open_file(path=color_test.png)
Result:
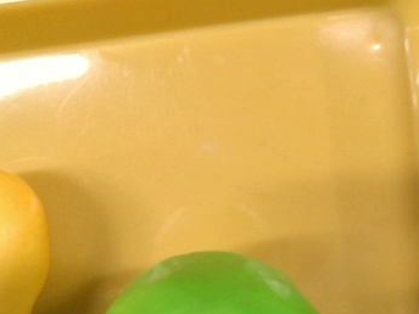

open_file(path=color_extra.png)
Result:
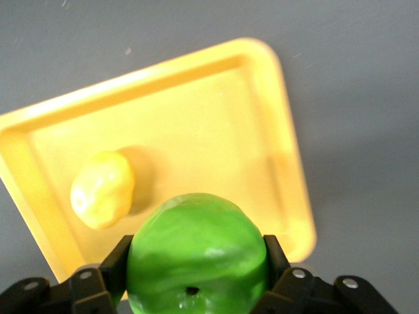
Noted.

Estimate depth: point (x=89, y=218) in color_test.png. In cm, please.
The depth is 20.6 cm.
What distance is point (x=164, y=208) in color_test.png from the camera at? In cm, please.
Roughly 20.6 cm.
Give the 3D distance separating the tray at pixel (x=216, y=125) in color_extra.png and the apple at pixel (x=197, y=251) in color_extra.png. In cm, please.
About 19.1 cm, straight-line.
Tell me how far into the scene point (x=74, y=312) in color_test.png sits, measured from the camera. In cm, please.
Roughly 20.7 cm from the viewpoint.
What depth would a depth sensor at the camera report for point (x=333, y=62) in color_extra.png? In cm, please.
27.1 cm.
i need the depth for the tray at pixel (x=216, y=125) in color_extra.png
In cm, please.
About 29.1 cm.
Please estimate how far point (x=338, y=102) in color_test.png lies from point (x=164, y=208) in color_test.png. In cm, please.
I'd say 8.9 cm.
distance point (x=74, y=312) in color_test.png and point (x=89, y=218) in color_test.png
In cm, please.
Around 4.3 cm.
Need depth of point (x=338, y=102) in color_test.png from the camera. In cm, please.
Approximately 20.4 cm.
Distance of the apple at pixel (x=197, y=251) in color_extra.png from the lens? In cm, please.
Somewhere near 11.8 cm.
